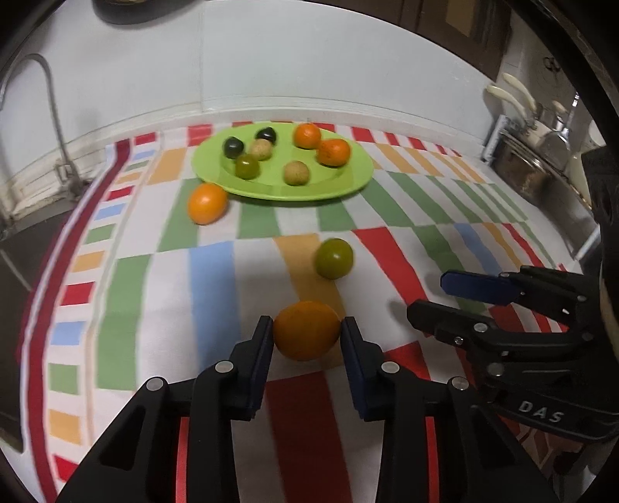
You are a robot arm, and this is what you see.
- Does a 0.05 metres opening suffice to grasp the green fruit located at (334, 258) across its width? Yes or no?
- Yes
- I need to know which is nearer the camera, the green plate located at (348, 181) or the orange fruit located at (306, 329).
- The orange fruit
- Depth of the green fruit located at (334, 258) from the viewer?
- 0.158 metres
